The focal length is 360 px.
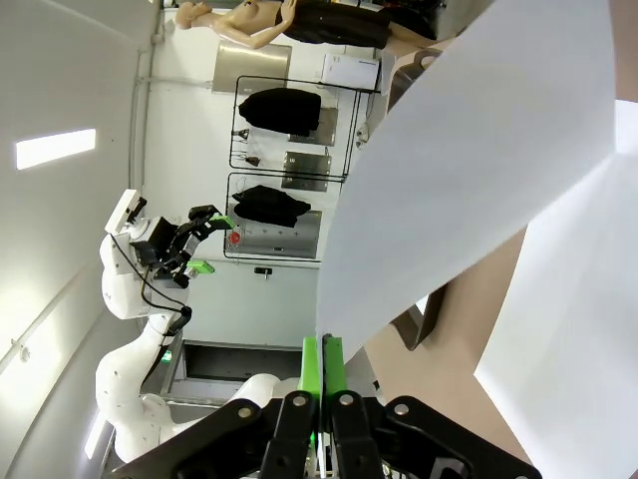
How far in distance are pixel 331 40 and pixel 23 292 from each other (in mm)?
2588

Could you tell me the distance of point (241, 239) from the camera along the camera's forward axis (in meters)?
4.395

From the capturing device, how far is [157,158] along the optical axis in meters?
3.892

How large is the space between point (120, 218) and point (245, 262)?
408.0cm

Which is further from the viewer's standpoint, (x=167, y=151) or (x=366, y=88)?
(x=167, y=151)

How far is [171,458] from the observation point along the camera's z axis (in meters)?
0.076

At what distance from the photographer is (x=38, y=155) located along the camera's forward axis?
6.146 ft

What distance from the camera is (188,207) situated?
4.153 m

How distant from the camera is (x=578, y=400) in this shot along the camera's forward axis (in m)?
0.205

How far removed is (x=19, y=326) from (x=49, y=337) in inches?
16.46

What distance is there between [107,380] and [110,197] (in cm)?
322.1

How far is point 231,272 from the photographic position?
453.1cm

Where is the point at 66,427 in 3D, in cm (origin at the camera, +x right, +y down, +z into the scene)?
(-220.2, 154.1, 227.7)

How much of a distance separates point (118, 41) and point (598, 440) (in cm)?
400.0

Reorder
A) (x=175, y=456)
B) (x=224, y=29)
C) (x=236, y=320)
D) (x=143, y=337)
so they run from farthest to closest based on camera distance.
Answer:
(x=236, y=320) > (x=224, y=29) > (x=143, y=337) > (x=175, y=456)

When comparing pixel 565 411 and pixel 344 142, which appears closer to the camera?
pixel 565 411

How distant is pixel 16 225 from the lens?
179.5cm

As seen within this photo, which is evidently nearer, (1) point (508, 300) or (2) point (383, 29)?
(1) point (508, 300)

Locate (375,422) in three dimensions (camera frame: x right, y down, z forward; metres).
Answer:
(0.016, 0.051, 0.098)

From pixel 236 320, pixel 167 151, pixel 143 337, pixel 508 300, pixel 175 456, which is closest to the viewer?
pixel 175 456

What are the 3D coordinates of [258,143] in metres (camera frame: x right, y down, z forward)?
(-0.705, -1.200, 3.931)

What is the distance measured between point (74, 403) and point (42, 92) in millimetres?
2599

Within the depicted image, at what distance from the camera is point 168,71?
3540mm
